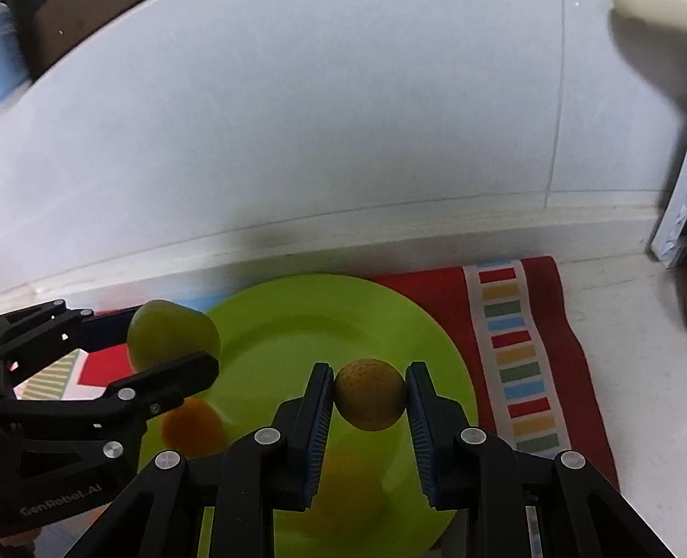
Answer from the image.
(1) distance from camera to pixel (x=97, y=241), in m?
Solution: Roughly 0.258 m from the viewpoint.
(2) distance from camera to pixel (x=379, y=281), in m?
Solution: Roughly 0.250 m from the viewpoint.
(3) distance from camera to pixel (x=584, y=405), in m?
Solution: Roughly 0.158 m from the viewpoint.
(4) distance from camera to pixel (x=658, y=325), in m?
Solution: Roughly 0.177 m from the viewpoint.
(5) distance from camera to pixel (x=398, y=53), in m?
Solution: Roughly 0.157 m from the viewpoint.
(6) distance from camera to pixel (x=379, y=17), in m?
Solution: Roughly 0.142 m from the viewpoint.
